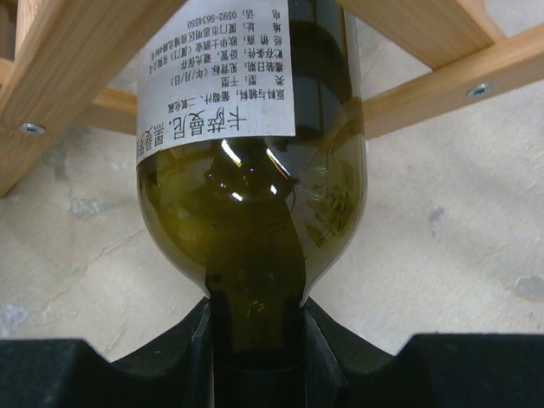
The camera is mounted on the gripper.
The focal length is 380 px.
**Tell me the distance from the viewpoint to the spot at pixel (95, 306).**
7.7 inches.

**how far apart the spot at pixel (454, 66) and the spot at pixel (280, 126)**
2.7 inches.

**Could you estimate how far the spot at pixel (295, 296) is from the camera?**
4.2 inches.

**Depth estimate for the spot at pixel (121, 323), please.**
7.7 inches.

